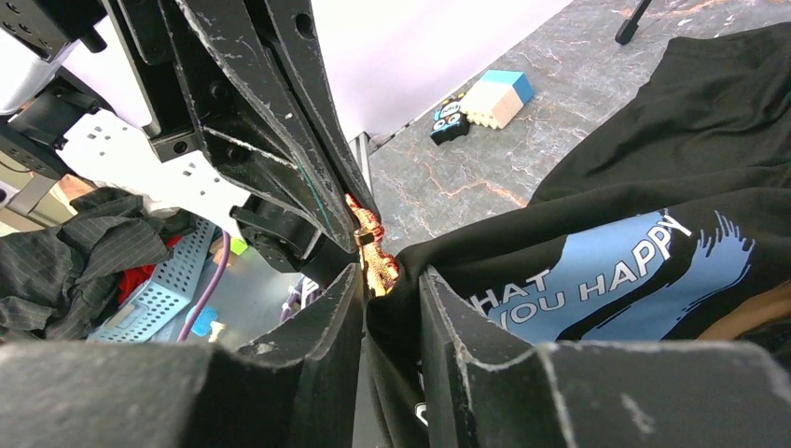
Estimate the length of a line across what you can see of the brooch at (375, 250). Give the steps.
Physical span ≈ 3.2 cm
Edges: (364, 208), (387, 293)
Span in pixels = sqrt((387 - 364)^2 + (293 - 208)^2) = 88 px
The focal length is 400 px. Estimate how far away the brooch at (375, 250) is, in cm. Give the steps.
Distance = focal length * physical span / span in pixels = 400 * 3.2 / 88 = 14.5 cm
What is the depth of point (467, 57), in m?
0.643
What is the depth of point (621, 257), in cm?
16.2
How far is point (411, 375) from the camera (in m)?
0.143
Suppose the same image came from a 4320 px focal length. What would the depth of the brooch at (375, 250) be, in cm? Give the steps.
Distance = focal length * physical span / span in pixels = 4320 * 3.2 / 88 = 157.1 cm
